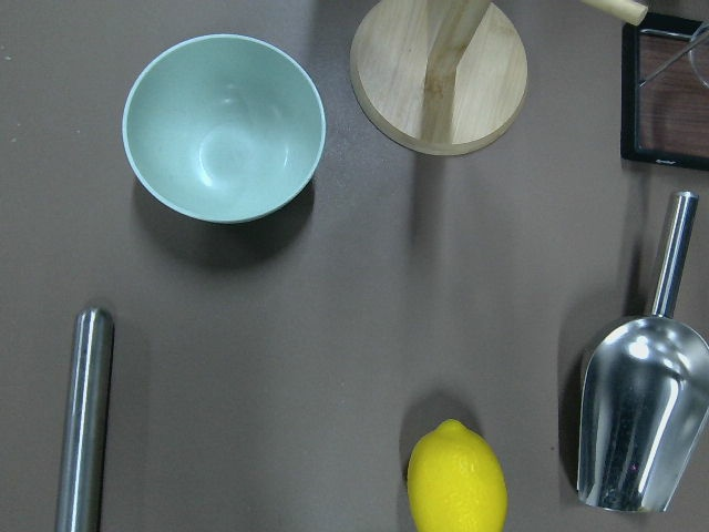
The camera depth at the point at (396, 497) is 0.37 metres.
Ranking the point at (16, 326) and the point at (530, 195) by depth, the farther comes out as the point at (530, 195).
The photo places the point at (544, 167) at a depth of 0.43 metres.
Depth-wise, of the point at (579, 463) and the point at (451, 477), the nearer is the point at (451, 477).
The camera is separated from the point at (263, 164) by 0.39 metres.
